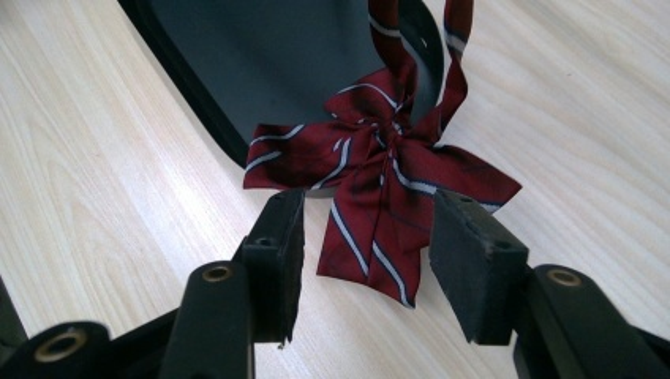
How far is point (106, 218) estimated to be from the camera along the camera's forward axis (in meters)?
0.24

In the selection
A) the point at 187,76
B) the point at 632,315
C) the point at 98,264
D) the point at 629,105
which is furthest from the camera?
the point at 187,76

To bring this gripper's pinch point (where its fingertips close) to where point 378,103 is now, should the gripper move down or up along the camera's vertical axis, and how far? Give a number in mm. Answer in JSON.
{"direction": "up", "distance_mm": 57}

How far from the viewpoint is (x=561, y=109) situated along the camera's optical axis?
21.7 centimetres

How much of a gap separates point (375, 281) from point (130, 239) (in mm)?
172

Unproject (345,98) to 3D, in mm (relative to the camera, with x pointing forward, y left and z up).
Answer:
(225, -7, 59)

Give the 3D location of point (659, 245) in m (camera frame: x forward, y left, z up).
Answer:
(0.193, -0.184, -0.032)

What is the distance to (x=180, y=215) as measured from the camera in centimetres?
23.6

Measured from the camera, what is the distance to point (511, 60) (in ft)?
0.75

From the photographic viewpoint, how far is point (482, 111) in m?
0.22

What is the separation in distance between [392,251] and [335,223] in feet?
0.12

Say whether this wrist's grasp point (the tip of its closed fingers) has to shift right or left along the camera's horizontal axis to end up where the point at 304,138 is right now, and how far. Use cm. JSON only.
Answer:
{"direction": "left", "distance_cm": 2.9}

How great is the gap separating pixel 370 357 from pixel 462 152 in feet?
0.42

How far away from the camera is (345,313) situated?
0.681ft

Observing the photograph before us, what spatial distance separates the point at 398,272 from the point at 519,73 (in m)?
0.16

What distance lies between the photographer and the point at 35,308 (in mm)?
236

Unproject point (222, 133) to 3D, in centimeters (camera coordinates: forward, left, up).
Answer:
(24.5, 8.0, 4.0)

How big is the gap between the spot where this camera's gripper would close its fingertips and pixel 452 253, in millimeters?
35

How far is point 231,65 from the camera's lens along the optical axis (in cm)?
25.5

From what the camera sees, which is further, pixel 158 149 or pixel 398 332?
pixel 158 149

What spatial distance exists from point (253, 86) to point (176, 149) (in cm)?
7.2

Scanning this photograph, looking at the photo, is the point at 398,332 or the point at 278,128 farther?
the point at 278,128

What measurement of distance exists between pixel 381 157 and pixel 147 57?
21.1 centimetres

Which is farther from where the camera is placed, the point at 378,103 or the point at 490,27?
the point at 490,27

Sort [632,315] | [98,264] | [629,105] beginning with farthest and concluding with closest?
[98,264]
[629,105]
[632,315]

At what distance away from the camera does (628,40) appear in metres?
0.22

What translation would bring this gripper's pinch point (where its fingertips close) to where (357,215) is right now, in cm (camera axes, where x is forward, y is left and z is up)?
(7.5, -0.4, -0.8)
